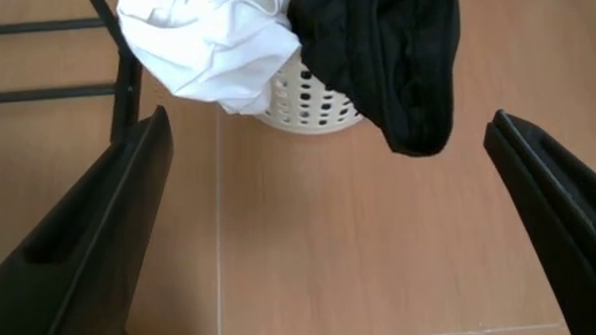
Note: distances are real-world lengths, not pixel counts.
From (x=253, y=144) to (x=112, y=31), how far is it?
1.071ft

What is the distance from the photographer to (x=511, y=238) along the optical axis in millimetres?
744

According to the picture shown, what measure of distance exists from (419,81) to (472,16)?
0.578 m

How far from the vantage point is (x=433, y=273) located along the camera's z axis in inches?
28.42

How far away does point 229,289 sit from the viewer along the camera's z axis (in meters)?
0.713

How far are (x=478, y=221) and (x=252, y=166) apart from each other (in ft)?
1.324

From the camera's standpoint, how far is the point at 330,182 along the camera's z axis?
0.782 meters

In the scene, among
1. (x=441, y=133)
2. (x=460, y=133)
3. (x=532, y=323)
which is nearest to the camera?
(x=441, y=133)

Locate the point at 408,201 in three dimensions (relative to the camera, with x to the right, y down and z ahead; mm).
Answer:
(192, 58, 768)

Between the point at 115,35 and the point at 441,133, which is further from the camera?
the point at 115,35

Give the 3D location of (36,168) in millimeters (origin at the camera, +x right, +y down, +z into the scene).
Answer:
(-472, 2, 793)

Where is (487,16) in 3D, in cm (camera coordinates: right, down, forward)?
(40.8, -32.4, 92.6)

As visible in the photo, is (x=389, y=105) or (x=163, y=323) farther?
(x=163, y=323)

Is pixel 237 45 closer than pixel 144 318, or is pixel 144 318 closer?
pixel 237 45

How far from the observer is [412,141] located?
47.3 centimetres

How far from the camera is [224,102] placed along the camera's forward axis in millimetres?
548

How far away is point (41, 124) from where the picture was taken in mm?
825

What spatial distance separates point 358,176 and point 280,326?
282 mm

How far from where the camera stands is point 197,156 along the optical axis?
0.800 m

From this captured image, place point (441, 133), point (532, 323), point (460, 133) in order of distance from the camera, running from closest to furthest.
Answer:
point (441, 133), point (532, 323), point (460, 133)

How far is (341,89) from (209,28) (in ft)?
0.520

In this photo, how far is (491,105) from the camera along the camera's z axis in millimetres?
841

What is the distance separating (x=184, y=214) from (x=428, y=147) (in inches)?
17.93
